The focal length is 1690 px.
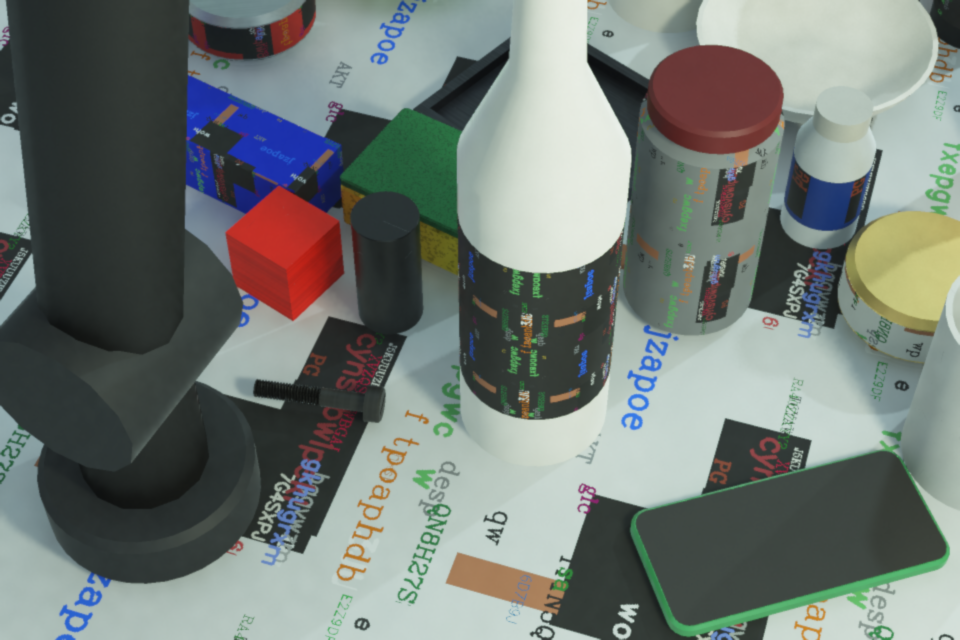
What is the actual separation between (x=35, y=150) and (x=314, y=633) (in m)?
0.293

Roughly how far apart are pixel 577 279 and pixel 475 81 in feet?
1.026

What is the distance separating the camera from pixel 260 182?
36.73 inches

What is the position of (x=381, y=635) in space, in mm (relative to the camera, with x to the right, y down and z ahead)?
(-46, 149, 794)

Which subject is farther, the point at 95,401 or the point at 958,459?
the point at 958,459

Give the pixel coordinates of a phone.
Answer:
[787, 542]

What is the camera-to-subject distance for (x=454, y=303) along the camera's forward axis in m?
0.923

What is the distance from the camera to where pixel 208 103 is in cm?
96.5

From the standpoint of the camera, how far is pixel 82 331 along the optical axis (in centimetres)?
68.9

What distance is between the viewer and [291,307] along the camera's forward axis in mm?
906

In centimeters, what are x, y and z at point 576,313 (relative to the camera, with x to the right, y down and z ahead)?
(4.4, -0.3, 76.6)

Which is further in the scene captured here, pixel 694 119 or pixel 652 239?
pixel 652 239

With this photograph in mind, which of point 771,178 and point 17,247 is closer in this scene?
point 771,178

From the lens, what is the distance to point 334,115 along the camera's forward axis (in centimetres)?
101.7

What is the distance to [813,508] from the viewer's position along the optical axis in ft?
2.721

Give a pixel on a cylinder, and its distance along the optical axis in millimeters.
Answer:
(387, 261), 863 millimeters

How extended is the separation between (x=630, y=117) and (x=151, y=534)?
1.306 feet

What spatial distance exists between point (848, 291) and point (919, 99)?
188 mm

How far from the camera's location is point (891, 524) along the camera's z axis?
82.4 cm
